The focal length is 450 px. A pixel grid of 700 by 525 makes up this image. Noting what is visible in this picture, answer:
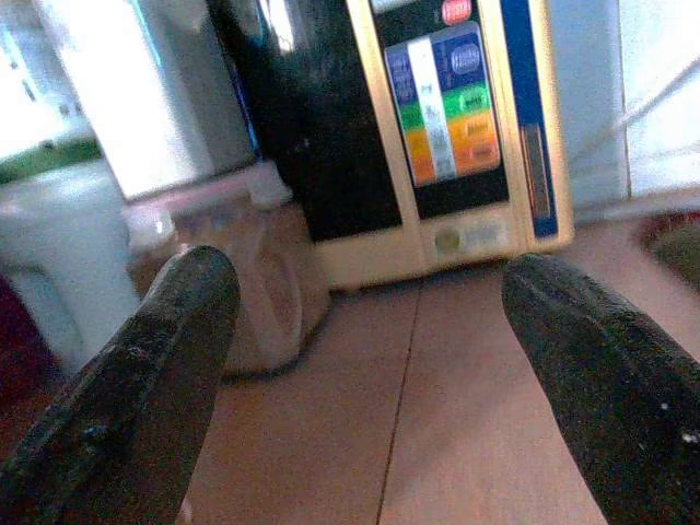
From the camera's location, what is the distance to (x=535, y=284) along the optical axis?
8.9 cm

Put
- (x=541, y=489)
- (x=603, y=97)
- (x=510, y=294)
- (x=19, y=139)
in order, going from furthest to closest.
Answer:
(x=603, y=97) > (x=19, y=139) > (x=541, y=489) > (x=510, y=294)

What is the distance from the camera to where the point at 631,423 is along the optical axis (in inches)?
2.42

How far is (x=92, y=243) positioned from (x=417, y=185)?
0.824ft

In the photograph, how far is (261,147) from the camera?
1.216 ft

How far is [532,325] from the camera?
89 mm

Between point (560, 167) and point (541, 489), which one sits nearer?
point (541, 489)

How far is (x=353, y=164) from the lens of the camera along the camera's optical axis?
35.5 cm

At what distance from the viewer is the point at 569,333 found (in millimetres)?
76

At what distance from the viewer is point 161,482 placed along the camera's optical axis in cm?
6.5

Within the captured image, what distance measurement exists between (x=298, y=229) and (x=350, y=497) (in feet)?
0.64

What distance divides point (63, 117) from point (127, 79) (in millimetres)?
80

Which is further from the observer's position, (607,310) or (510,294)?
(510,294)

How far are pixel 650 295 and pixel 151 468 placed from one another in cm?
33.5

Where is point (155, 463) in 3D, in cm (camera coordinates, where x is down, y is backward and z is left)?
(2.9, -6.3, 2.8)

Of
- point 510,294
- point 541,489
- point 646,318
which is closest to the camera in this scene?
point 646,318

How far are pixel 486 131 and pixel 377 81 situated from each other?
90 millimetres

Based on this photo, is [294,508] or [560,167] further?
[560,167]

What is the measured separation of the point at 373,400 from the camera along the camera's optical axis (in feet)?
0.89

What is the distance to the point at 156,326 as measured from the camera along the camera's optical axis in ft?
0.24

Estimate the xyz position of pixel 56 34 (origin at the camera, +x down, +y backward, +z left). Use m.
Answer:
(-0.147, -0.282, 0.190)

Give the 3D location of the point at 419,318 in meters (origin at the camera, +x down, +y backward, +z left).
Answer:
(0.045, -0.349, -0.053)

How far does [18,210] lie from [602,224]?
1.635ft
